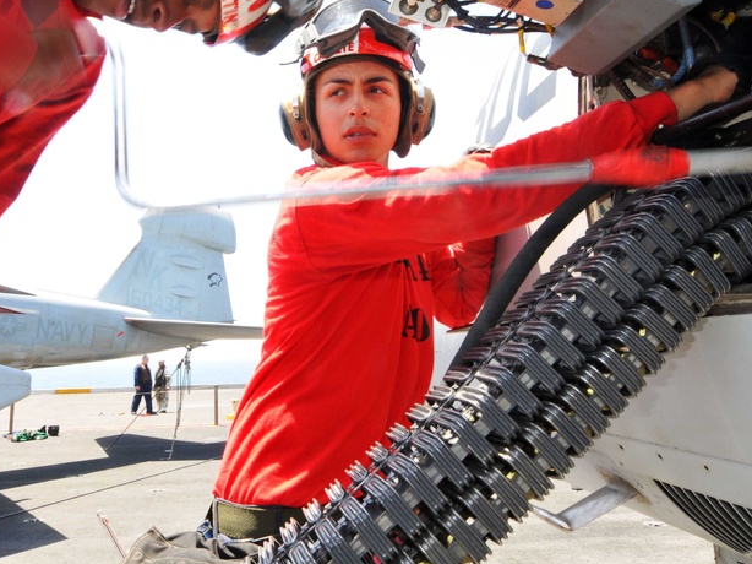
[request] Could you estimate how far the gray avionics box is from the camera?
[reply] 1.24 m.
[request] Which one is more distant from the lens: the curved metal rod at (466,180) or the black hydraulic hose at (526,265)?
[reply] The black hydraulic hose.
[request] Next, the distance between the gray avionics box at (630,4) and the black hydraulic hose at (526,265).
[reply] 0.41 m.
